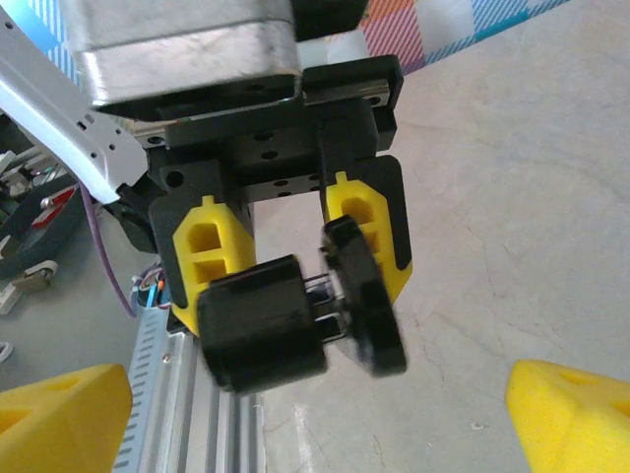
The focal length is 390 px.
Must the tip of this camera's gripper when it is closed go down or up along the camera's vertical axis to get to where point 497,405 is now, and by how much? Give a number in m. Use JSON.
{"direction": "down", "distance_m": 0.081}

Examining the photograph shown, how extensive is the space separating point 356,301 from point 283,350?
0.018m

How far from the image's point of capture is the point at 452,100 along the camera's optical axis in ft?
1.718

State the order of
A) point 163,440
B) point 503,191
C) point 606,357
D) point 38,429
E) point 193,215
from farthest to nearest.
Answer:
point 503,191 > point 163,440 > point 606,357 > point 193,215 > point 38,429

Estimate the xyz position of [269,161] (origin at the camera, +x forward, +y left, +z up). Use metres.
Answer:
(0.149, 0.016, 0.029)

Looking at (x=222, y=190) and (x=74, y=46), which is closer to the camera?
(x=74, y=46)

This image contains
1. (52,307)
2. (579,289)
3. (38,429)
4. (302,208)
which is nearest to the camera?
(38,429)

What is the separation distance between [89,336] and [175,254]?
0.457 meters

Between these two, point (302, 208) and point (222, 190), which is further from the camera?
point (302, 208)

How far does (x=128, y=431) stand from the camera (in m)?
0.375

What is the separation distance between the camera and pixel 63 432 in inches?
2.79

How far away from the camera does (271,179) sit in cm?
16.4

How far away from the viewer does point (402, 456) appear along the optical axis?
0.268 m

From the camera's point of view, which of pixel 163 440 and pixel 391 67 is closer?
pixel 391 67

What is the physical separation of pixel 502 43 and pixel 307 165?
560 millimetres

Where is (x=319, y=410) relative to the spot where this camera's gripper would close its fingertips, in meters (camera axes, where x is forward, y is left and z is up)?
(0.221, -0.006, -0.105)

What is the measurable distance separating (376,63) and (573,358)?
9.96 inches

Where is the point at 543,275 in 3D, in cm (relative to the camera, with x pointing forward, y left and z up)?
(31.3, -19.0, -3.1)

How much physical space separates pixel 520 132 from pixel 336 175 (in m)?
0.391

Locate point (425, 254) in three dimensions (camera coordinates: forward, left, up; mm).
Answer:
(373, -111, -16)

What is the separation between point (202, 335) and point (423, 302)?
0.955 ft

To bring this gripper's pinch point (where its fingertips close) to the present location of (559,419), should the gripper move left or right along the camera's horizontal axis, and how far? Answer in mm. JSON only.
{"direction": "right", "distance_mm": 47}

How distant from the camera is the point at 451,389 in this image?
284 millimetres

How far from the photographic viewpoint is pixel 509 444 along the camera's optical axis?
24.8 cm

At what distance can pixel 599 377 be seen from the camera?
7.9 centimetres

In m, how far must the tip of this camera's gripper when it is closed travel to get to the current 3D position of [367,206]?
0.062

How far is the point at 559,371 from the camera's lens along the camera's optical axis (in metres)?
0.081
